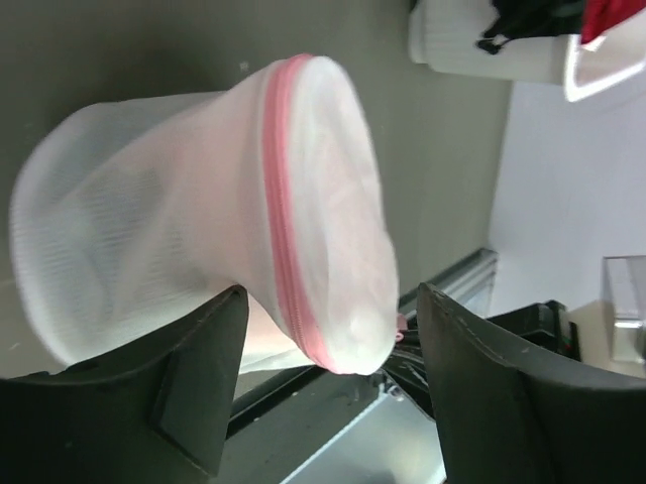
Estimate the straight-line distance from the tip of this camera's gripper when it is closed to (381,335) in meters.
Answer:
0.034

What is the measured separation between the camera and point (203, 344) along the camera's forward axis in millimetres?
100

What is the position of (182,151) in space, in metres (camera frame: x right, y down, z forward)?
(-0.056, -0.035, 0.151)

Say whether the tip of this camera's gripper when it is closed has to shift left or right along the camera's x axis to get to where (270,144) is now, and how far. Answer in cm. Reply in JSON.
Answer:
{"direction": "left", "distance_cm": 1.9}

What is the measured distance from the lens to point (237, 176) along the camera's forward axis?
0.442 feet

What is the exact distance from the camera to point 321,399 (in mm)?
492

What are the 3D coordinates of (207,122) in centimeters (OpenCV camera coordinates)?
(-4.5, -4.4, 14.5)

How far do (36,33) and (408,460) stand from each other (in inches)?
33.29

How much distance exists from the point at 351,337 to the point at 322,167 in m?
0.063

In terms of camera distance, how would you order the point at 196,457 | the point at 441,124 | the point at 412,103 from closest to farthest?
the point at 196,457 → the point at 412,103 → the point at 441,124

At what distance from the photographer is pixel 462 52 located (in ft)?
1.253

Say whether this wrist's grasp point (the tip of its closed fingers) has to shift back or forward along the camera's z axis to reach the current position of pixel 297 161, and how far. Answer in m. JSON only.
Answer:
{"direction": "back", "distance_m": 0.021}

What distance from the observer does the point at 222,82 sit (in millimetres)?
284

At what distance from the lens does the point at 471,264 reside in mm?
740

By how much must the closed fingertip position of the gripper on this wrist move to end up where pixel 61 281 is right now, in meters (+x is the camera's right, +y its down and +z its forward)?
(-0.122, -0.001, 0.027)

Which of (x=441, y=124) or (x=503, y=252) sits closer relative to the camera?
(x=441, y=124)

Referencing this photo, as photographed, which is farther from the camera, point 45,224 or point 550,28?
point 550,28

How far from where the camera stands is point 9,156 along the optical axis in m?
0.210

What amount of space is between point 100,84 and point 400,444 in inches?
28.54

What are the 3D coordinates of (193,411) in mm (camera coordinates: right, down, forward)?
(-32, 40, 93)

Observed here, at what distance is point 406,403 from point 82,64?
66.0 cm

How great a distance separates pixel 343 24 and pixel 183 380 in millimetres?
350

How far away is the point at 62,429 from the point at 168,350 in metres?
0.032

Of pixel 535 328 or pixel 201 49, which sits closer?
pixel 535 328

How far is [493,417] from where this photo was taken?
0.077 meters

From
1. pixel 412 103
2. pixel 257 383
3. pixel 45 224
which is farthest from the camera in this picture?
pixel 412 103

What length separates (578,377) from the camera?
6.3 centimetres
